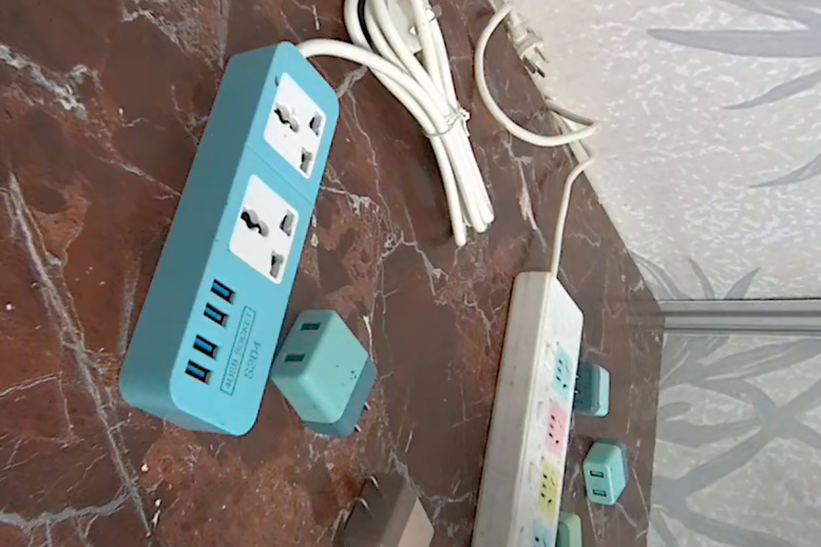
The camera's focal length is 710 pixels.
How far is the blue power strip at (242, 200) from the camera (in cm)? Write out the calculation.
Physical span ≈ 16.1 cm
Edges: (180, 425), (286, 44)
Span in pixels = √((286 − 180)² + (425 − 44)²) = 395 px
Distance = focal length × physical span / span in pixels = 710 × 16.1 / 395 = 28.9 cm
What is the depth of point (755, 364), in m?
0.889
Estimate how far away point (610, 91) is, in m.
0.659
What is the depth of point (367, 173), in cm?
41.8
